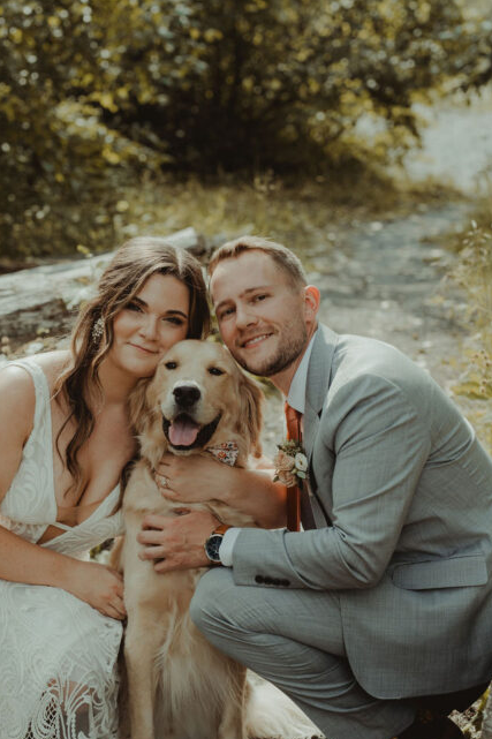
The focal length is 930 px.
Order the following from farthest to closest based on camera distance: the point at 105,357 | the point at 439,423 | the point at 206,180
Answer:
the point at 206,180, the point at 105,357, the point at 439,423

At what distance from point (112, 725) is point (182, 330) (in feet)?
3.89

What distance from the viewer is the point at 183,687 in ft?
9.06

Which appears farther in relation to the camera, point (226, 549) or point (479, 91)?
point (479, 91)

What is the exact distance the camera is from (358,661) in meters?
2.37

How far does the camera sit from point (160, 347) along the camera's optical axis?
274 cm

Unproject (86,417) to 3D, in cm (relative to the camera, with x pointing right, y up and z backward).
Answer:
(-48, -14, -277)

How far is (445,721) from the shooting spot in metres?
2.53

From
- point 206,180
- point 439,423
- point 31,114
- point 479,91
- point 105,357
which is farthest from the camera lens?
point 206,180

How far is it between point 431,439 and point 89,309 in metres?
1.06

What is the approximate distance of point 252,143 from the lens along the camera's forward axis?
37.9 ft

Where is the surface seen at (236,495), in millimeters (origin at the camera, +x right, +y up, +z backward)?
(-28, -374, -2769)

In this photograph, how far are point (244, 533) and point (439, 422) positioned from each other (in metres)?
0.61

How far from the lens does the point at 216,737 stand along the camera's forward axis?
9.44 feet

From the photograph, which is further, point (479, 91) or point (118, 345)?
point (479, 91)

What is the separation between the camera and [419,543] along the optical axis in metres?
2.37

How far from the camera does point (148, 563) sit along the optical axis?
8.80 feet

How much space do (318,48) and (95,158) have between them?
4.50m

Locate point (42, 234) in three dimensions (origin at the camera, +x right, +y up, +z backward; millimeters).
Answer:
(-1619, 1069, -7362)

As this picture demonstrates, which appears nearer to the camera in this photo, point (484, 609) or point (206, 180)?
point (484, 609)

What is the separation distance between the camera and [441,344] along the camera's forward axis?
5.87m

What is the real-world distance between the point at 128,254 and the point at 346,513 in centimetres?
101

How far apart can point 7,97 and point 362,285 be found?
301cm
